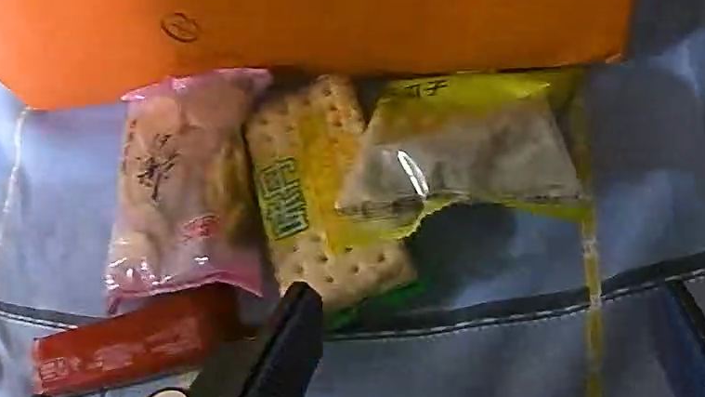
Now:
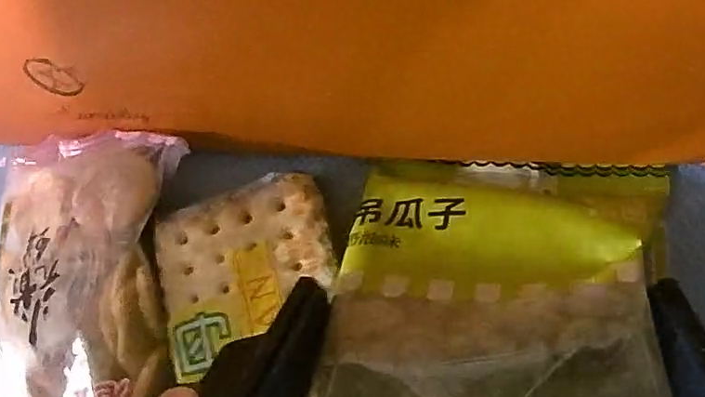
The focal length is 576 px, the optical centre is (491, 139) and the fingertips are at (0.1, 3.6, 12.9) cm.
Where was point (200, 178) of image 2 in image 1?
[275, 96]
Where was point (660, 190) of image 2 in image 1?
[573, 68]
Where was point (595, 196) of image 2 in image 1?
[525, 76]
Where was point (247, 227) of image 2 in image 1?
[307, 107]
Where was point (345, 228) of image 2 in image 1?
[372, 102]
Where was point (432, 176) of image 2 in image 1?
[428, 78]
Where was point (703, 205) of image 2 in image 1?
[610, 83]
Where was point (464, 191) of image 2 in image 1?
[443, 71]
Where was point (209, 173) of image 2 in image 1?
[281, 92]
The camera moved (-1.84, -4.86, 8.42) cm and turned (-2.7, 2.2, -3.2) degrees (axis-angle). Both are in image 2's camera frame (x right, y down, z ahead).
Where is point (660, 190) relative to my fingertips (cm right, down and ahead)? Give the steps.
Match in image 1: (573, 68)
Lens distortion: small
Corrected for the turn = (573, 68) rotated by (2.7, -2.2, 3.2) degrees = (556, 45)
Disparity in y = 45 - 190 = -145 px
Pixels from centre = 45 - 139 = -94 px
Depth = (focal length × move down - pixels from centre × move ahead) / disparity = (576 × (-4.86) - (-94) × 8.42) / (-145) = (-2799.36 - (-791.48)) / (-145) = -2007.88 / (-145) = 13.8 cm
Right of the camera = (x - centre x) × depth / focal length = (660 - 491) × 13.8 / 576 = 4.0 cm
Down from the camera = (y - centre y) × depth / focal length = (190 - 139) × 13.8 / 576 = 1.2 cm
Offset = (right, down, depth) - fingertips = (4.0, 1.2, 13.8) - (0.1, 3.6, 12.9) = (3.9, -2.4, 0.9) cm
Would the fingertips close on that exact spot? no
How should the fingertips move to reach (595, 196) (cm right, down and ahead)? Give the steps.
Match in image 1: (525, 76)
Lens distortion: small
Corrected for the turn = (525, 76) rotated by (2.7, -2.2, 3.2) degrees = (507, 50)
Disparity in y = 50 - 196 = -146 px
Pixels from centre = 50 - 139 = -89 px
Depth = (focal length × move down - pixels from centre × move ahead) / disparity = (576 × (-4.86) - (-89) × 8.42) / (-146) = (-2799.36 - (-749.38)) / (-146) = -2049.98 / (-146) = 14.0 cm
Right of the camera = (x - centre x) × depth / focal length = (595 - 491) × 14.0 / 576 = 2.5 cm
Down from the camera = (y - centre y) × depth / focal length = (196 - 139) × 14.0 / 576 = 1.4 cm
Offset = (right, down, depth) - fingertips = (2.5, 1.4, 14.0) - (0.1, 3.6, 12.9) = (2.4, -2.2, 1.1) cm
Would the fingertips close on that exact spot? no
